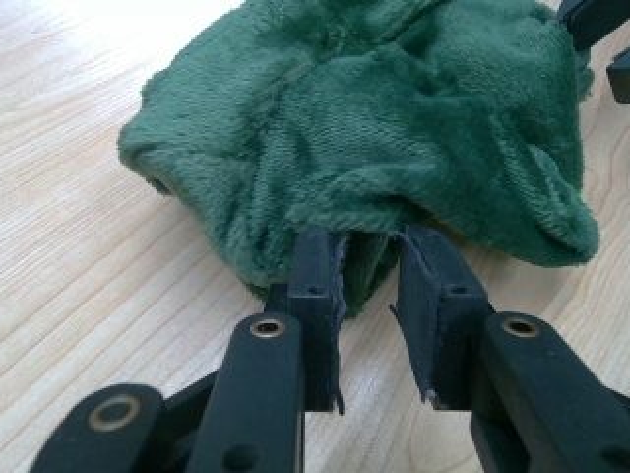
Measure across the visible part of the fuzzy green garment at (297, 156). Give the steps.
Real span ≈ 14.4 cm
Edges: (121, 156), (581, 156)
Span in the image = 581 - 121 = 460 px
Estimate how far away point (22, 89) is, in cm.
21.2
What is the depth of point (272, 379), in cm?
6.0
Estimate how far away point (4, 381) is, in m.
0.138
